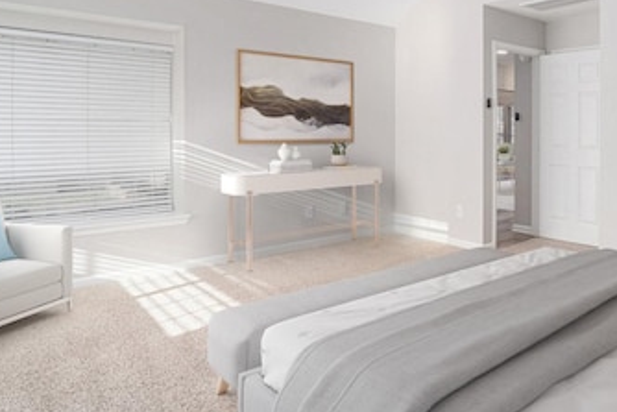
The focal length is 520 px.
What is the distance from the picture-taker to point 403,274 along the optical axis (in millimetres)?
2354

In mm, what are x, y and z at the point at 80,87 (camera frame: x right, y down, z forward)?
(-1712, -949, 4362)

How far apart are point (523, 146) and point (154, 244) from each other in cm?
380

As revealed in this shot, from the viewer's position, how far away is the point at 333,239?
554 centimetres

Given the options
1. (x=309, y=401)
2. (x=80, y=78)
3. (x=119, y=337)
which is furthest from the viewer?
(x=80, y=78)

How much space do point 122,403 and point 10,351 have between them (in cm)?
99

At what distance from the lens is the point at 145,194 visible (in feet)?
15.5

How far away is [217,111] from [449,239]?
8.47 ft

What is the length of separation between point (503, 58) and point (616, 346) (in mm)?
7002

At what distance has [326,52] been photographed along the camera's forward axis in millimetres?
5233

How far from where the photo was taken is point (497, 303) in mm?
1726

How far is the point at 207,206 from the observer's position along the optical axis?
15.8 feet

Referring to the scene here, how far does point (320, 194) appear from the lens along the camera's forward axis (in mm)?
5419

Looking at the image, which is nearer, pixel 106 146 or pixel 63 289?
pixel 63 289

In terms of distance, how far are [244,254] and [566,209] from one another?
3254 mm

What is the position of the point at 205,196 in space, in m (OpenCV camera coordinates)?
(-0.84, -0.11, 4.80)

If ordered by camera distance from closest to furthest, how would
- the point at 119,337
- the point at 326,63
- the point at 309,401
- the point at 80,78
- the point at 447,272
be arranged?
the point at 309,401 < the point at 447,272 < the point at 119,337 < the point at 80,78 < the point at 326,63

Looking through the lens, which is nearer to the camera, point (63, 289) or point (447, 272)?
point (447, 272)

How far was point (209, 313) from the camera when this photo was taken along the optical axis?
3693mm

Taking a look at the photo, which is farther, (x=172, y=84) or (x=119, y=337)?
(x=172, y=84)

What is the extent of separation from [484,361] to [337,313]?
69 cm

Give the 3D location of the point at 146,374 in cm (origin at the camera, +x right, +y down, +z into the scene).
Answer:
(-74, 79, 287)

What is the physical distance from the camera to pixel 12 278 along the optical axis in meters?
3.41
